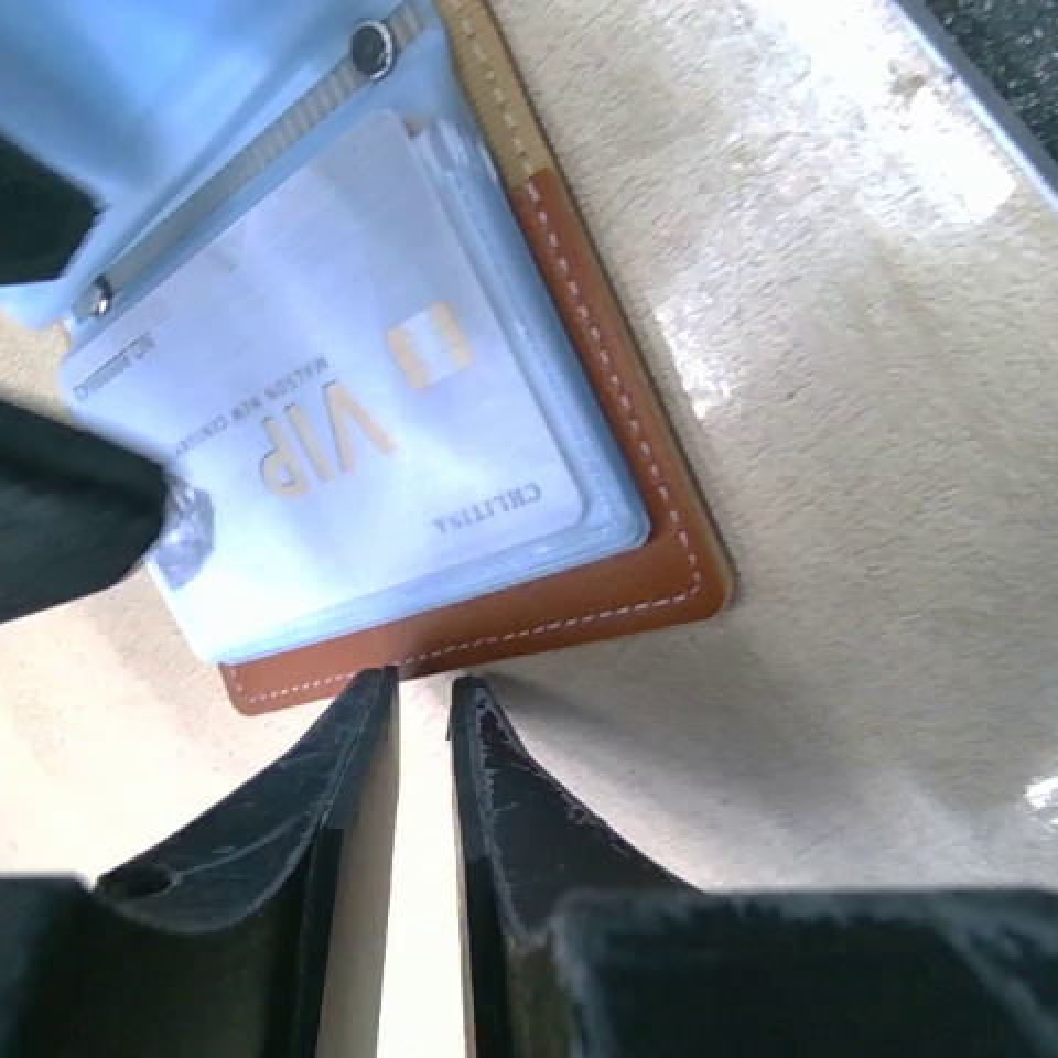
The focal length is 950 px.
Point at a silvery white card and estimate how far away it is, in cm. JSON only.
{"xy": [305, 373], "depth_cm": 13.1}
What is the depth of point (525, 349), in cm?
11.2
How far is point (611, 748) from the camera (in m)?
0.143
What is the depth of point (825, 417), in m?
0.107
